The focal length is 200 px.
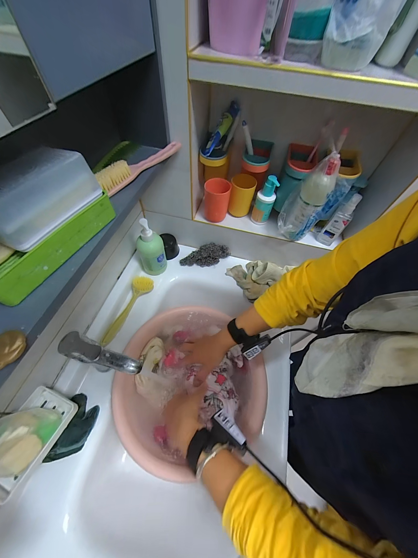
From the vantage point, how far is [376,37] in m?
0.272

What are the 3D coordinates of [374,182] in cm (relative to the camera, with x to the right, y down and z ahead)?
(40.5, -23.6, 49.3)

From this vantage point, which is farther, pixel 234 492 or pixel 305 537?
pixel 234 492

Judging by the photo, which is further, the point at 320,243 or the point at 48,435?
the point at 320,243

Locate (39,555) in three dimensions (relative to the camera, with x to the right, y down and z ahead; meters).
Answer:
(-0.274, 0.446, 0.327)

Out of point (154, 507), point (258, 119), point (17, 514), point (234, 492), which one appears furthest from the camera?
point (258, 119)

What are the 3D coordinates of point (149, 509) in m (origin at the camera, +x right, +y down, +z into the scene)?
(-0.122, 0.466, 0.410)

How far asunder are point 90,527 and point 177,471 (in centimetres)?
17.3

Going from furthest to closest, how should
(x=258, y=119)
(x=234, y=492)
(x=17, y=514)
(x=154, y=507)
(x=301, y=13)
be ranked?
(x=258, y=119) → (x=154, y=507) → (x=17, y=514) → (x=301, y=13) → (x=234, y=492)

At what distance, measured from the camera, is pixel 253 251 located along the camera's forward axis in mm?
642

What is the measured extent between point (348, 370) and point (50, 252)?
0.353m

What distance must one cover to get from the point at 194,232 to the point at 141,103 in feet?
1.084

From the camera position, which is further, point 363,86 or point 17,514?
point 17,514

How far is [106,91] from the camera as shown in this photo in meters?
0.360

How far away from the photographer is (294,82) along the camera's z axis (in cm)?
31.9

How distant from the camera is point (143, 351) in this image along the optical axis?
1.699 feet

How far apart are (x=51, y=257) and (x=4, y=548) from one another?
483 mm

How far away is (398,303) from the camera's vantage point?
0.526ft

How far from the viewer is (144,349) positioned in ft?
1.711

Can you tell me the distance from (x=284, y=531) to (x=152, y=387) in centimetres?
34.8

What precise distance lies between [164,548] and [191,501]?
86mm

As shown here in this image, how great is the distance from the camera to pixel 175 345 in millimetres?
542

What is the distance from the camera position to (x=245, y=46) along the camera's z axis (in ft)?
1.169
